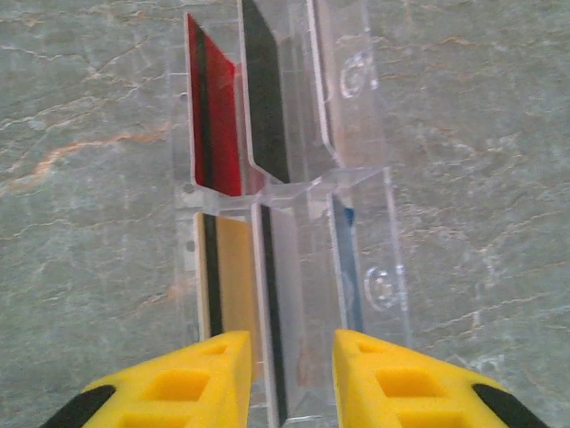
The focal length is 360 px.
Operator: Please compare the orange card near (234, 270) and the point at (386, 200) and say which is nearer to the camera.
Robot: Between the orange card near (234, 270) and the point at (386, 200), the one that comes first in depth is the orange card near (234, 270).
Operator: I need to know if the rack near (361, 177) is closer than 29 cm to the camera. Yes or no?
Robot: yes
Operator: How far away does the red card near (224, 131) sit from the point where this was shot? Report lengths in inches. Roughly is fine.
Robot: Seen from the camera, the red card near (224, 131) lies at a depth of 8 in.
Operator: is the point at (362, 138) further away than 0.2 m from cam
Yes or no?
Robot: yes
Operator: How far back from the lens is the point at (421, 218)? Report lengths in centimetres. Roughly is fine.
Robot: The z-distance from the camera to the point at (421, 218) is 25 cm.
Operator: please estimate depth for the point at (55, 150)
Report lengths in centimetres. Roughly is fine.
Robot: The depth of the point at (55, 150) is 22 cm.
